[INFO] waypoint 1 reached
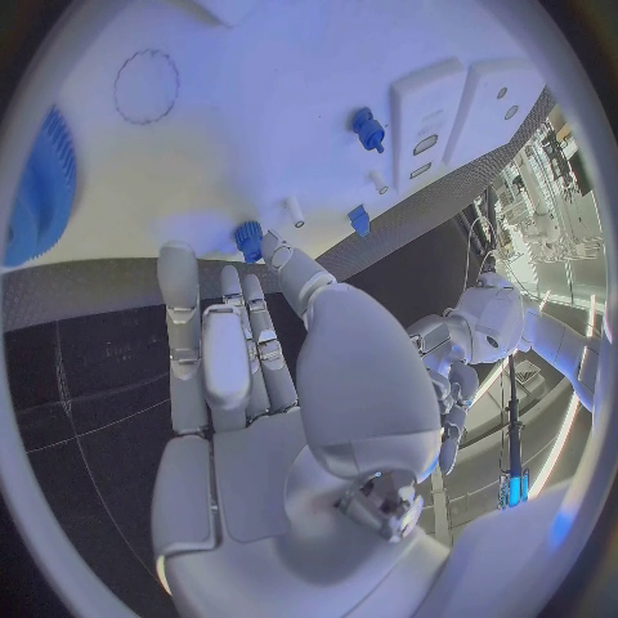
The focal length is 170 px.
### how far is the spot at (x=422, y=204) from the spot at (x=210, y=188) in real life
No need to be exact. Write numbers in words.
Three hundred fourteen millimetres.

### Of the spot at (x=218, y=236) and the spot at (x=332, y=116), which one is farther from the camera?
The spot at (x=218, y=236).

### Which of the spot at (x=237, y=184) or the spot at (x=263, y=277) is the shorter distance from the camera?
The spot at (x=237, y=184).

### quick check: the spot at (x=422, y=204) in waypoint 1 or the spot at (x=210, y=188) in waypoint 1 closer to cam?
The spot at (x=210, y=188) in waypoint 1.

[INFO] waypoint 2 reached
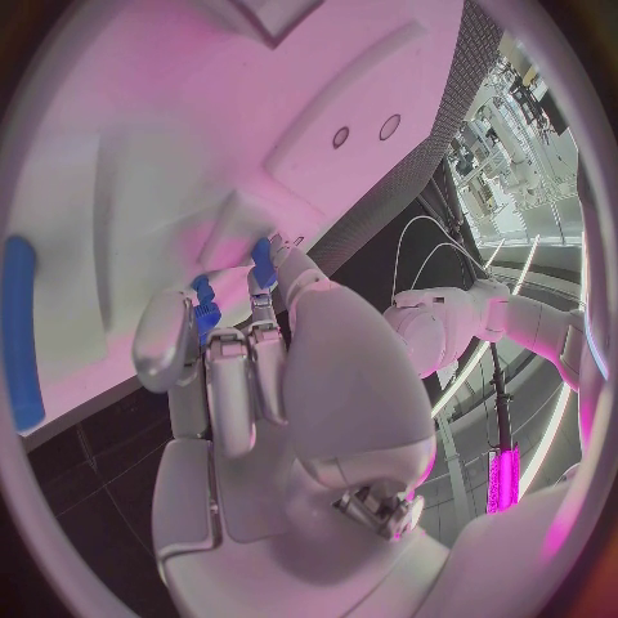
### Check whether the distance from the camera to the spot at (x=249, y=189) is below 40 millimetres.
No.

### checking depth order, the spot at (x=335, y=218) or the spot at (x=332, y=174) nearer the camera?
The spot at (x=332, y=174).

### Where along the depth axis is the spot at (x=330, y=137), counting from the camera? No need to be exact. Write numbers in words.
Seventy-eight millimetres.

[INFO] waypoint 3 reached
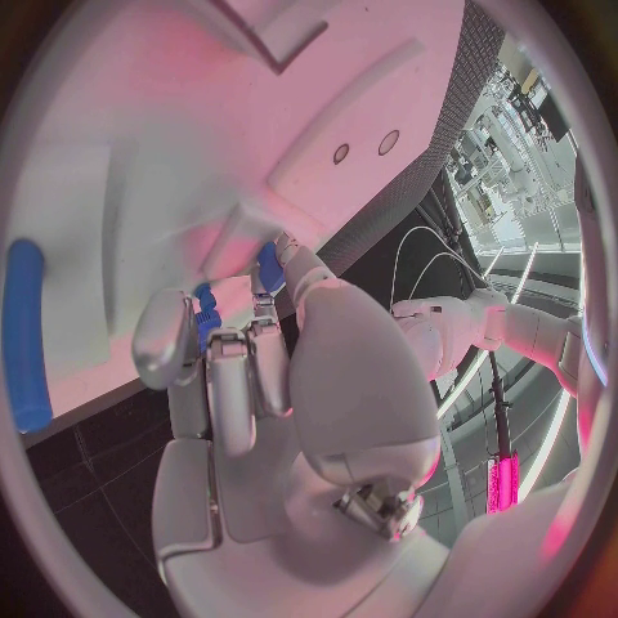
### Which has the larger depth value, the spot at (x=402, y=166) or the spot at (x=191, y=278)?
The spot at (x=402, y=166).

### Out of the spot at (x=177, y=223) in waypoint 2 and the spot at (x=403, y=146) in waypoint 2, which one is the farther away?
The spot at (x=403, y=146) in waypoint 2.

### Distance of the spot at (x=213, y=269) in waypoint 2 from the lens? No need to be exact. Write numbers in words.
One hundred twelve millimetres.

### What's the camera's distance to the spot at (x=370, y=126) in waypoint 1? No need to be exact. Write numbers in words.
Sixty-nine millimetres.

